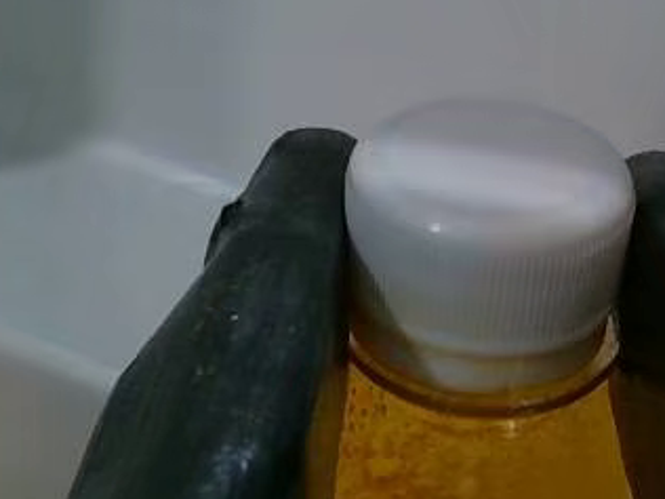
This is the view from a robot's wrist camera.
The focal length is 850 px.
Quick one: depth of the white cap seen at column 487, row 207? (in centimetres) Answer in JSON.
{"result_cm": 7.4}
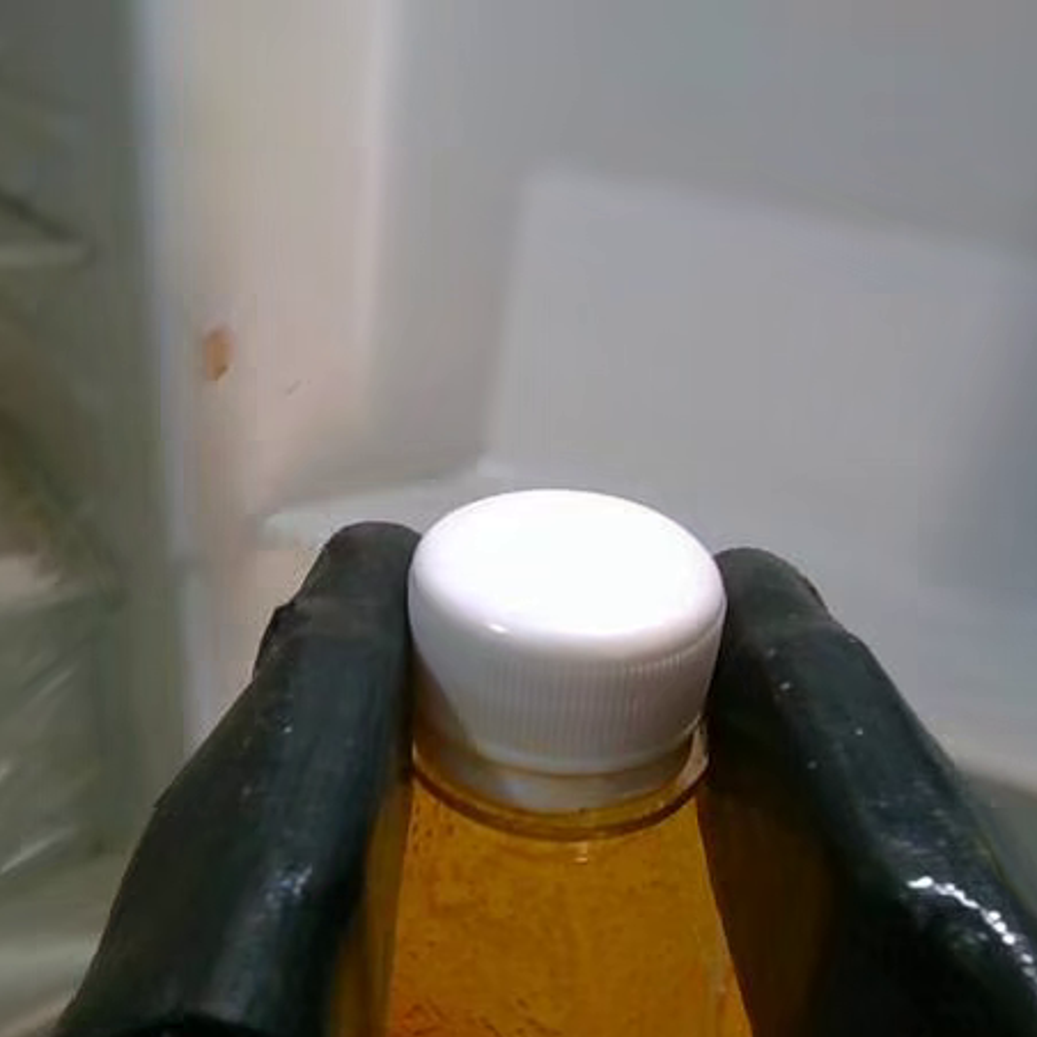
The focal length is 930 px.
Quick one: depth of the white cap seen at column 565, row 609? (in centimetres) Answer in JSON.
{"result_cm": 7.5}
